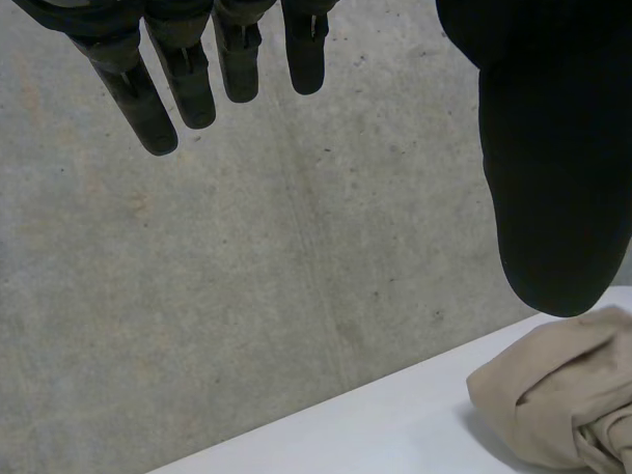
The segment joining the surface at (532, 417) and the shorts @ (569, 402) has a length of 1.7 inches.
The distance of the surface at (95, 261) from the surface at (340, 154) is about 17.2 inches.
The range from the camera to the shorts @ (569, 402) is 14.3 inches.
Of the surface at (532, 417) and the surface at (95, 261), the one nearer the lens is the surface at (532, 417).
